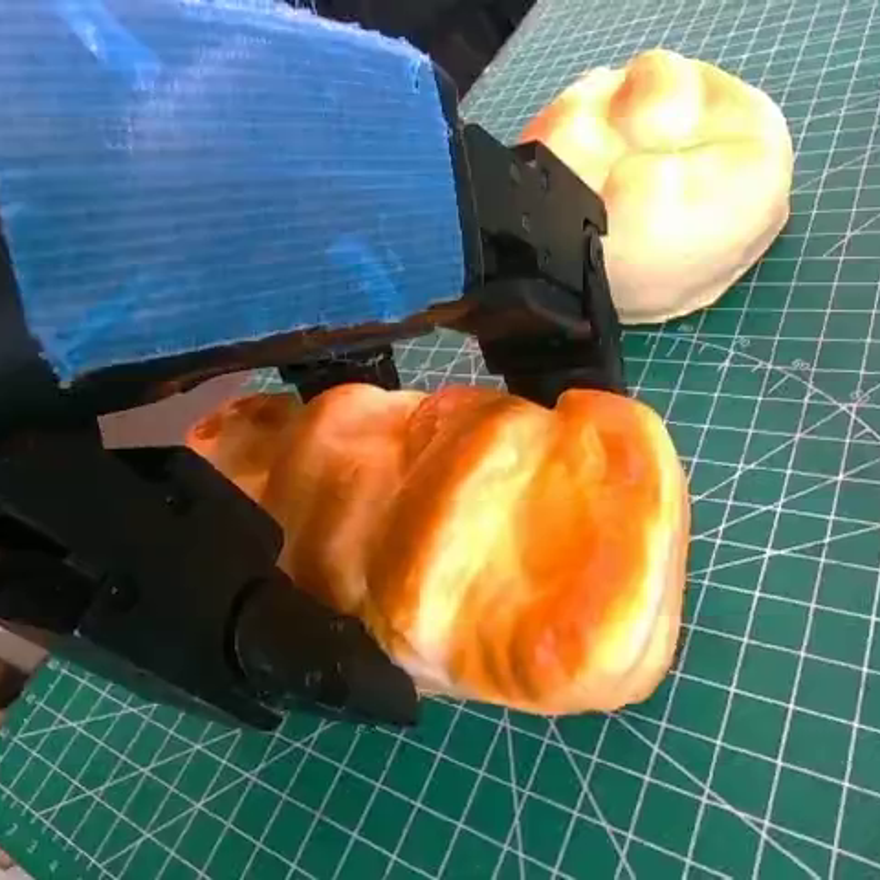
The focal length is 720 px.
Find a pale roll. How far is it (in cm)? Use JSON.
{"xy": [681, 173], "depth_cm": 16.4}
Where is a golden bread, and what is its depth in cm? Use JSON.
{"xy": [479, 530], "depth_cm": 10.9}
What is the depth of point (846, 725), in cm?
11.5
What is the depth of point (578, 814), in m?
0.122
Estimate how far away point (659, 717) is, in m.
0.127
